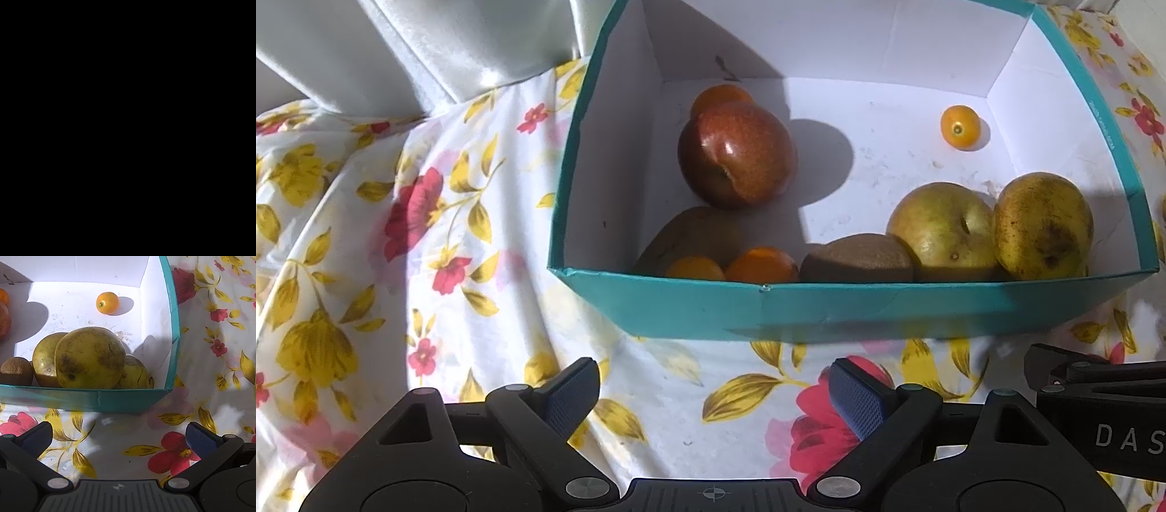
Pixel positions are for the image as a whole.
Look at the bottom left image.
<question>What distance separates the floral cloth at (253, 354) from the camera? No need to be exact.</question>
<answer>The camera is 30 cm from the floral cloth at (253, 354).</answer>
<question>I want to know how far the small orange fruit at (107, 303) is from the camera. No need to be exact.</question>
<answer>26 cm from the camera.</answer>
<question>Which is the more distant of the point at (94, 349) and the point at (144, 435)?</question>
<answer>the point at (144, 435)</answer>
<question>From the small orange fruit at (107, 303), how far is the point at (167, 396)? No need to be exact.</question>
<answer>Roughly 15 cm.</answer>
<question>The floral cloth at (253, 354) and the point at (51, 450): distance? No need to be exact.</question>
<answer>Roughly 34 cm.</answer>
<question>Quick one: the point at (76, 311) or the point at (51, 450), which is farther out from the camera?</question>
<answer>The point at (76, 311), I'd say.</answer>
